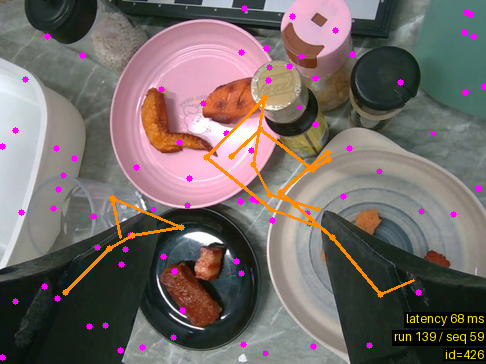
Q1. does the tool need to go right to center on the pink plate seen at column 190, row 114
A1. No

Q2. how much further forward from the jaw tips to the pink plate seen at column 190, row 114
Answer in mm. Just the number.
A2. 190

